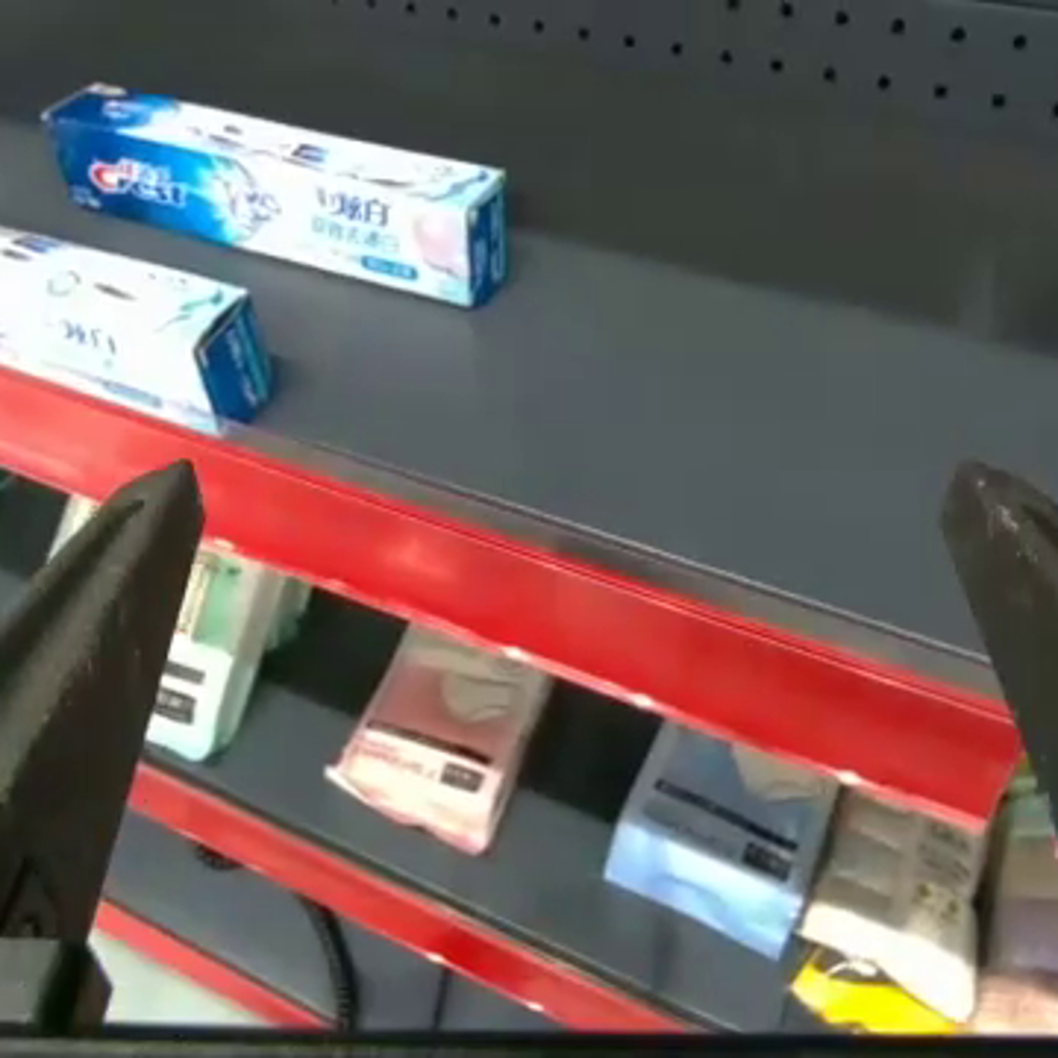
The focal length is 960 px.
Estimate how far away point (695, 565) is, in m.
0.268
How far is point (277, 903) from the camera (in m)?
0.966
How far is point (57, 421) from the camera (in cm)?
33.5
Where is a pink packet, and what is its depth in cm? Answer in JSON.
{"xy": [427, 765], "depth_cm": 63.1}
